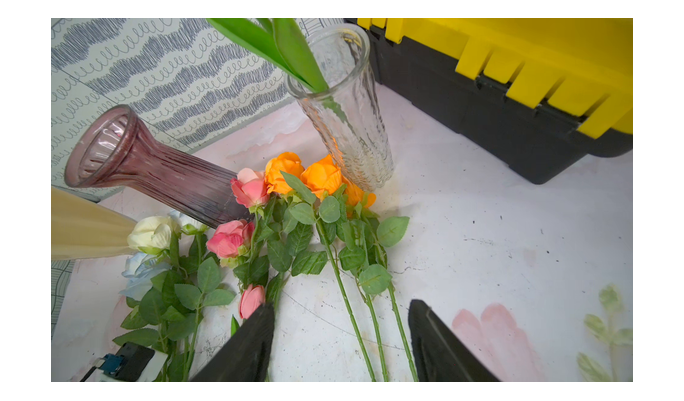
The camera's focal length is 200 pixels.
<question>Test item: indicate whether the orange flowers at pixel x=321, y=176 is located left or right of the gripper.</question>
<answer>Left.</answer>
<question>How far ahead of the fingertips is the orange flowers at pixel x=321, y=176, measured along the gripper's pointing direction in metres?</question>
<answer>~0.200 meters.</answer>
